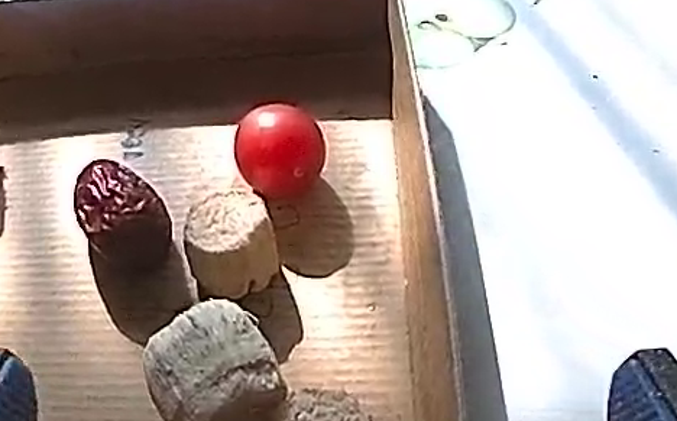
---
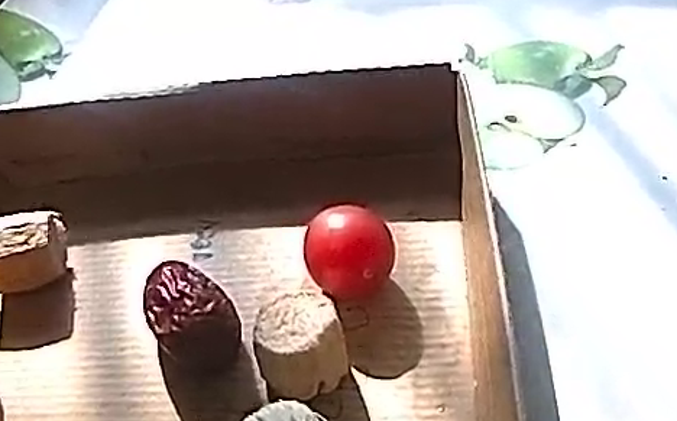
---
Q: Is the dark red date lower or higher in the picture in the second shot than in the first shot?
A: lower
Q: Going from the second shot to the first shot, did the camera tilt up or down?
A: down
